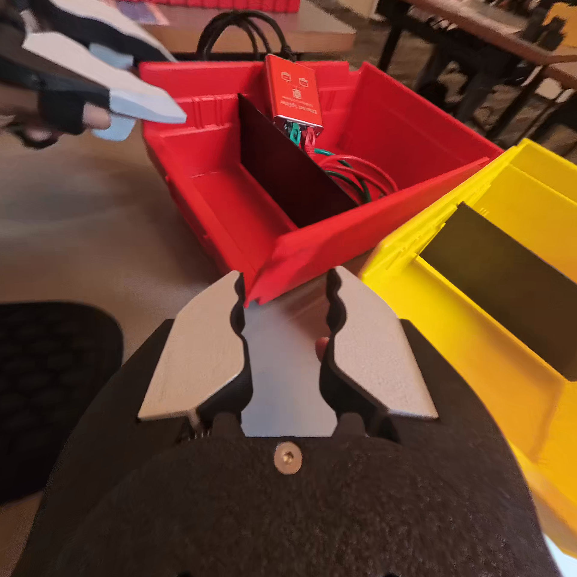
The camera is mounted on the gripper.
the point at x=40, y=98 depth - 161 mm.
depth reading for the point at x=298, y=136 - 259 mm.
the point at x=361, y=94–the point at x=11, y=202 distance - 422 mm.
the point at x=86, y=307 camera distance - 187 mm.
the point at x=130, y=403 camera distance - 64 mm.
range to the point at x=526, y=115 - 2675 mm.
